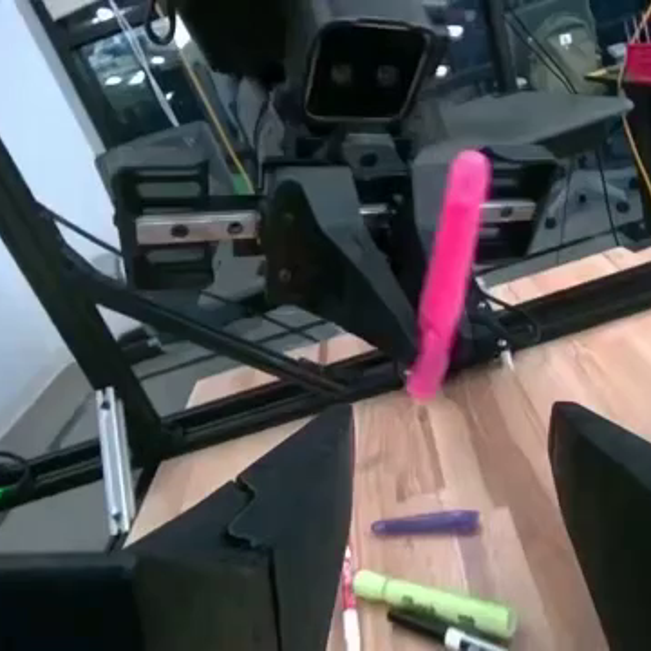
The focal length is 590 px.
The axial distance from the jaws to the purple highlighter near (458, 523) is 0.274 metres.
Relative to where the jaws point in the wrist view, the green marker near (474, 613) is 0.244 metres down.
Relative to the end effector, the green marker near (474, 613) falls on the right.
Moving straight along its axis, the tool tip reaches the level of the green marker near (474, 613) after 0.185 metres.
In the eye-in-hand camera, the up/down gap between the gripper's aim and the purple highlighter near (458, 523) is 0.245 metres down.
